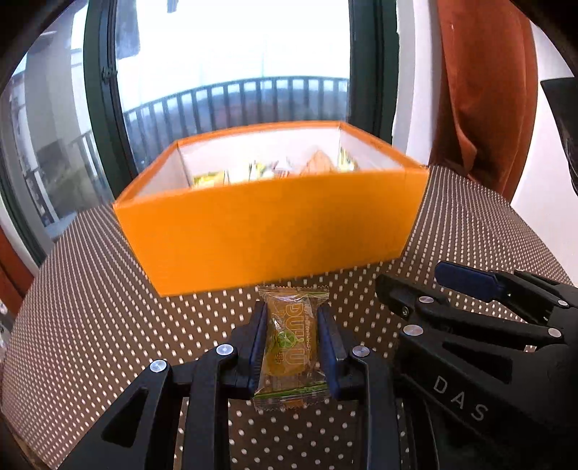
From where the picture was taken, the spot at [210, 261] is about 7.8 inches away.
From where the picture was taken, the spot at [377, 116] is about 21.5 inches away.
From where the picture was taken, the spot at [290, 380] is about 3.6 inches away.
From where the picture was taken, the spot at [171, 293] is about 8.5 inches away.
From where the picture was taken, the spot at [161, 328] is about 7.3 inches away.
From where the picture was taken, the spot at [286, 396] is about 3.5 inches away.
